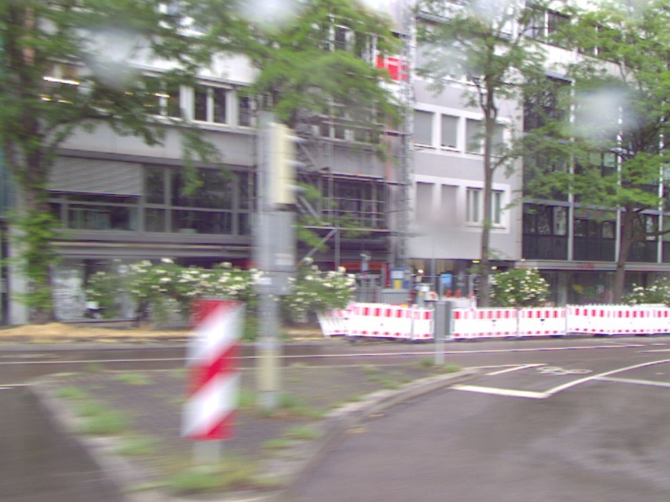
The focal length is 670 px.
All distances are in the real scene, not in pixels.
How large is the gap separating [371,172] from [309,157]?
3.00m

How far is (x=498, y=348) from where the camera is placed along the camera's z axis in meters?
23.0

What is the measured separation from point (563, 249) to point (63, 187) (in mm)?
25328

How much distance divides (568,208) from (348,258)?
46.6ft

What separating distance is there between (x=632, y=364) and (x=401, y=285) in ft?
36.2

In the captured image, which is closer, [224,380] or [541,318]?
[224,380]

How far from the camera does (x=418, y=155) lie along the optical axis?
1186 inches

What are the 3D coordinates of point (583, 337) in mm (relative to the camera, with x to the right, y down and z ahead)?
(9269, 3126, 25029)

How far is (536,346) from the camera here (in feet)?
78.5

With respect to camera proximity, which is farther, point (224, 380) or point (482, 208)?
point (482, 208)

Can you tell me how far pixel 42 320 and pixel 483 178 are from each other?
55.5 ft

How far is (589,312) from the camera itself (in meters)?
25.2

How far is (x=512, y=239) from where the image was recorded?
3348 centimetres

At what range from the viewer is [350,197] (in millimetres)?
31905

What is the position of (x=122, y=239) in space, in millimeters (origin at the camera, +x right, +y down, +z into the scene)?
(-7412, -397, 23095)

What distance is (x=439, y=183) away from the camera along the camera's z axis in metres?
31.1

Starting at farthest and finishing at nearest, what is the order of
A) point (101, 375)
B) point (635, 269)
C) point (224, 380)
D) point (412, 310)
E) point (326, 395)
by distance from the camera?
1. point (635, 269)
2. point (412, 310)
3. point (101, 375)
4. point (326, 395)
5. point (224, 380)

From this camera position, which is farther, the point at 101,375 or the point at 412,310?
the point at 412,310

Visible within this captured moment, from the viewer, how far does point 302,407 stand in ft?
23.6

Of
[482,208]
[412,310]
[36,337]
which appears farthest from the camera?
[482,208]

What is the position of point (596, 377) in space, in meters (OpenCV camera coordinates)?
(4.75, 2.21, 12.17)

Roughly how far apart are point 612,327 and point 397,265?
28.5 feet

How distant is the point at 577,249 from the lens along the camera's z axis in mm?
36609
